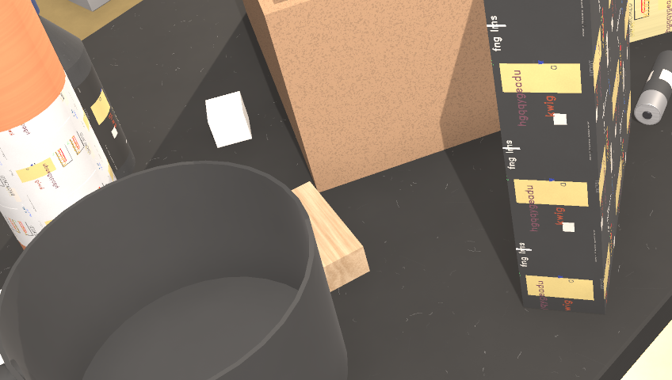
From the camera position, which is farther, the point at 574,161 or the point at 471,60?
the point at 471,60

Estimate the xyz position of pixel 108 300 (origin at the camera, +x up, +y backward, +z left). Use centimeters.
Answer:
(-7.9, -72.7, 16.3)

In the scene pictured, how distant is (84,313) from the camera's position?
0.71m

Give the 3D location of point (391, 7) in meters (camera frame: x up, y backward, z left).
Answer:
(0.130, -0.721, -0.039)

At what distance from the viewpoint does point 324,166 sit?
0.80 meters

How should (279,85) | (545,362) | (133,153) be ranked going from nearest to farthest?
(545,362) < (279,85) < (133,153)

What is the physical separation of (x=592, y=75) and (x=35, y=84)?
1.212ft

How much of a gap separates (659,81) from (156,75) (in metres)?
0.47

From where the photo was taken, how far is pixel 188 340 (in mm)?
719

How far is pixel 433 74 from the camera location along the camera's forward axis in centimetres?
76.8

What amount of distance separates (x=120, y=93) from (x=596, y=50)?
0.56 meters

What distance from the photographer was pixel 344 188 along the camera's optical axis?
80.8cm

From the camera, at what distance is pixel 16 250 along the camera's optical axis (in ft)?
2.75

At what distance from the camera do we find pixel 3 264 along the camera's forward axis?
827 mm

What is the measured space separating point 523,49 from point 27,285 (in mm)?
349

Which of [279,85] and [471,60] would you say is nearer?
[471,60]

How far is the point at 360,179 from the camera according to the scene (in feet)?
2.67
